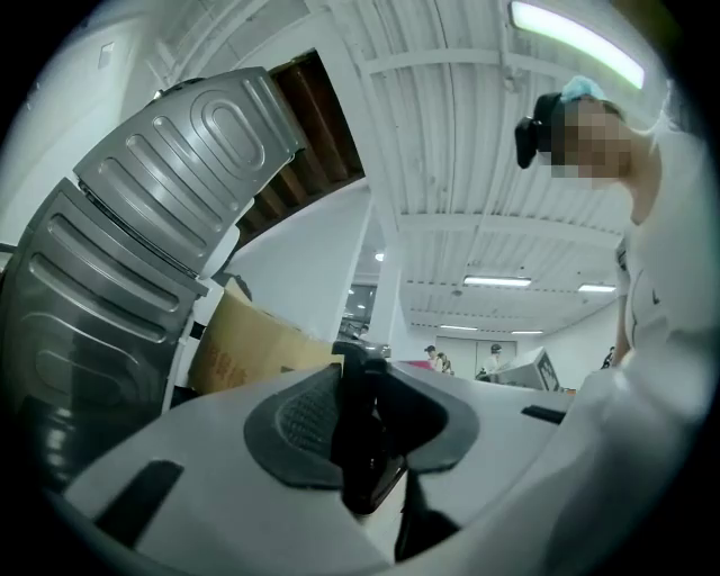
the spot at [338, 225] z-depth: 1.56m
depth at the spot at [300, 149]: 0.72m
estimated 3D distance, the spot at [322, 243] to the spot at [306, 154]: 0.85m
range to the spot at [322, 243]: 1.50m
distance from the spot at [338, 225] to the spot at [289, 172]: 0.72m
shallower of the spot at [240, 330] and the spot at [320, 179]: the spot at [240, 330]
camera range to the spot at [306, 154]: 1.30m
